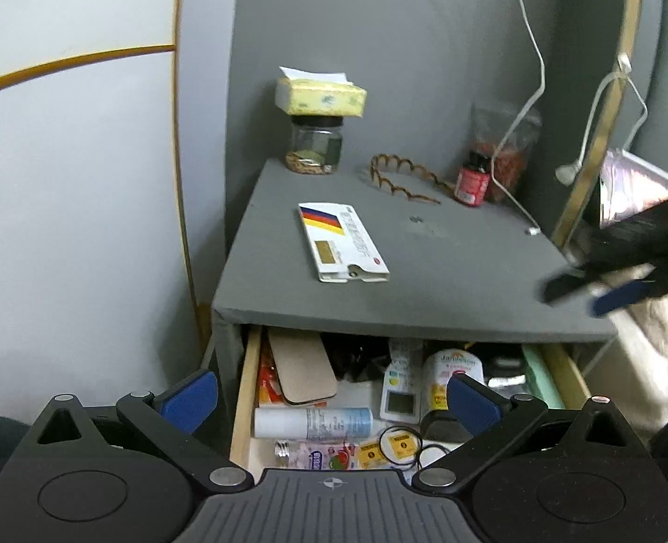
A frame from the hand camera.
Q: the camera and pixel column 288, row 199 less than 100 centimeters apart? (yes/no)
A: Yes
Q: Checking: how far is the grey nightstand at column 439, row 287 from my camera right now?
A: 34.6 centimeters
Q: I'd like to know the distance between the white supplement bottle at column 438, row 371 and the brown flat case at column 303, row 372.
A: 15.2 centimeters
Q: What is the direct line distance between the grey nightstand at column 439, row 287 and pixel column 288, row 199?
A: 24.6 centimeters
Q: For my depth test, please say which of the screen at column 399, row 395 and the red bottle at column 474, row 179 is the farther object.
A: The red bottle
